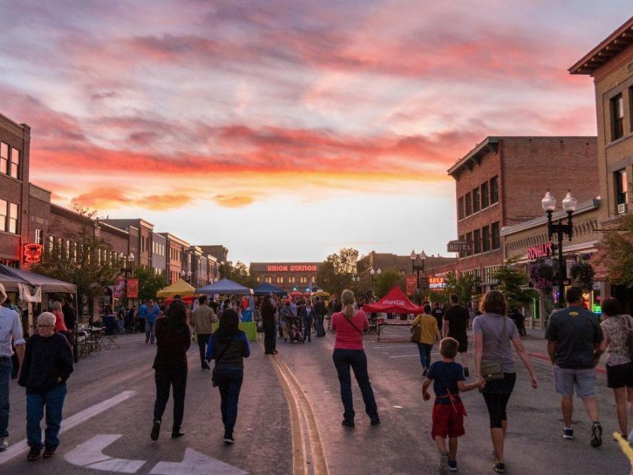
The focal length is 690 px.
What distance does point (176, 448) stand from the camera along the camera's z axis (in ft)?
26.6

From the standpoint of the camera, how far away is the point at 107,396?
41.8 ft

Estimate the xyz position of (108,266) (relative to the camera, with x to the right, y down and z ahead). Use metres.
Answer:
(-12.16, 1.69, 40.22)

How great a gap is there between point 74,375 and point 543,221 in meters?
26.4

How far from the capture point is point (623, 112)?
2783cm

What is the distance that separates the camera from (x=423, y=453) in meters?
7.86

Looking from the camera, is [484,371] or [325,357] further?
[325,357]

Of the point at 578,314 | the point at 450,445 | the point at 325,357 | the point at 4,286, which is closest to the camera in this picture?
the point at 450,445

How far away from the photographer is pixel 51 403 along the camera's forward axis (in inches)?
304

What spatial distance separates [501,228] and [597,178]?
769 cm

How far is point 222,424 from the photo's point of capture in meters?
9.67

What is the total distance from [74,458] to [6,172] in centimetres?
3637

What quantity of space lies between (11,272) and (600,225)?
23.1 meters

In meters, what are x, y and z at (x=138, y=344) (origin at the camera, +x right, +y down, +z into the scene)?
(-7.97, 4.77, 30.85)

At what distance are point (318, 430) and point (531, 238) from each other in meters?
32.2

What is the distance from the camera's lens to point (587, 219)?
3171cm

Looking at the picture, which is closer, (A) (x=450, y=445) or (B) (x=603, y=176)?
(A) (x=450, y=445)

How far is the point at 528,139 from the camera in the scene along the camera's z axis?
44.5 metres

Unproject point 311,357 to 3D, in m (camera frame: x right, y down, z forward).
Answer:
(-0.16, 3.73, 21.59)

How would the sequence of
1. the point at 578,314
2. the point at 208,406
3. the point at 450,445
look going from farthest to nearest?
the point at 208,406
the point at 578,314
the point at 450,445

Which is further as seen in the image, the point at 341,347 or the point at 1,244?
the point at 1,244

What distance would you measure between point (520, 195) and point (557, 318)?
36.8 metres

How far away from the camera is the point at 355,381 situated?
1535 cm
